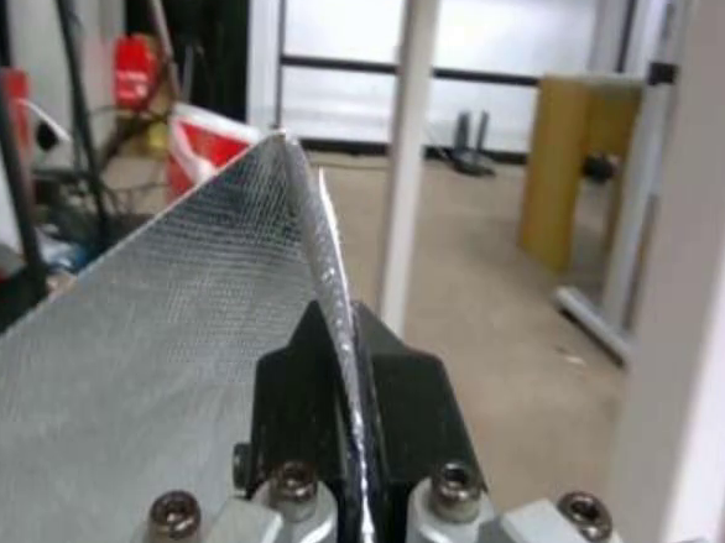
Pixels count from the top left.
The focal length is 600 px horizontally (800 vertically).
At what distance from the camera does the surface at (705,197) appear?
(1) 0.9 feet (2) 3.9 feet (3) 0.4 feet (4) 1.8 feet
(1)
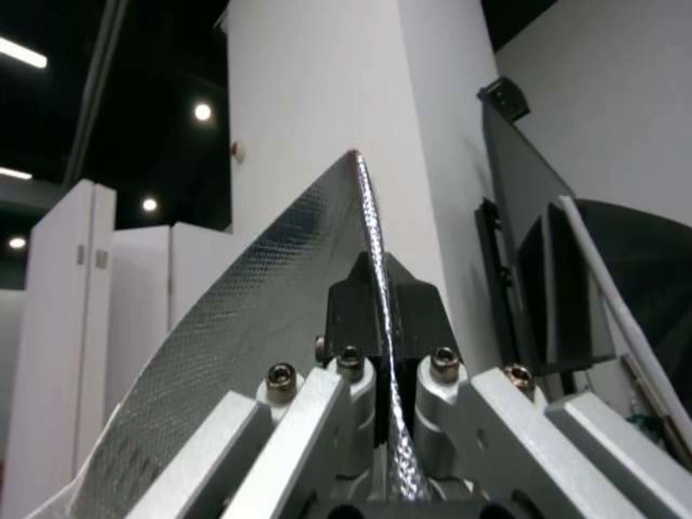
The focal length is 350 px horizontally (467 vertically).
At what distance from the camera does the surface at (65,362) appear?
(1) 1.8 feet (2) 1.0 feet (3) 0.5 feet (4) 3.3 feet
(4)
